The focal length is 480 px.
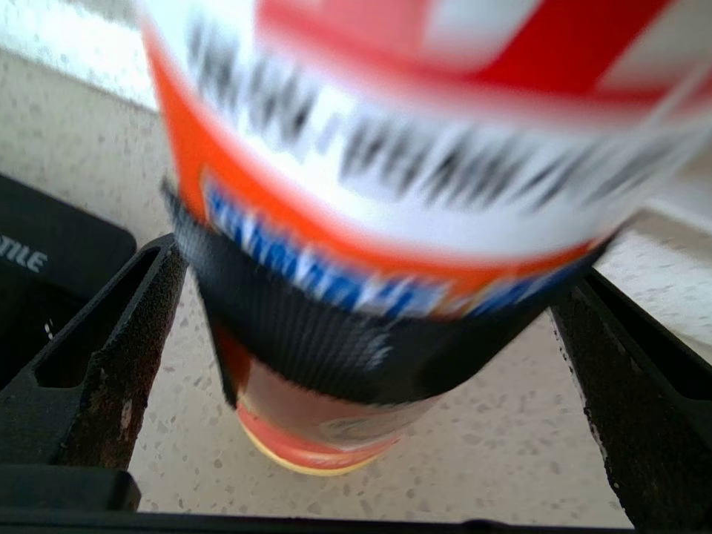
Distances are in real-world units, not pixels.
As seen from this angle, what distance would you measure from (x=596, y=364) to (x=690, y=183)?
0.08 metres

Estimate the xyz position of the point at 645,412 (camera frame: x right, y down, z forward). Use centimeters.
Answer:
(4.6, 2.3, 8.0)

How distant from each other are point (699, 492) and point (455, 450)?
0.10 m

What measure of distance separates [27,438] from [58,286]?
0.12 m

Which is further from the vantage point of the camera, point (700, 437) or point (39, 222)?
point (39, 222)

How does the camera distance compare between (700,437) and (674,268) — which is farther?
(674,268)

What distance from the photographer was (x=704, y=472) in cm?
6.8

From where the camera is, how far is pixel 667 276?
173 millimetres

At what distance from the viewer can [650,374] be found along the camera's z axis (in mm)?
80

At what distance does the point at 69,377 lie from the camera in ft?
0.24

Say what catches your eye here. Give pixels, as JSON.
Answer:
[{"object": "bottle", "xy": [393, 163]}]

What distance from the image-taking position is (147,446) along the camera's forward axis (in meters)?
0.15

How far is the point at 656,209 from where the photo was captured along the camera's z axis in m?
0.15

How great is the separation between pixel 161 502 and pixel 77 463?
0.313 feet

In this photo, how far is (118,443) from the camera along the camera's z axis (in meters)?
0.08

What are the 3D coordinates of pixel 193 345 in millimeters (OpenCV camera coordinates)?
(-58, 28, 167)

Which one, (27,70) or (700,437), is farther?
(27,70)

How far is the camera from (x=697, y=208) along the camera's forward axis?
0.474 feet
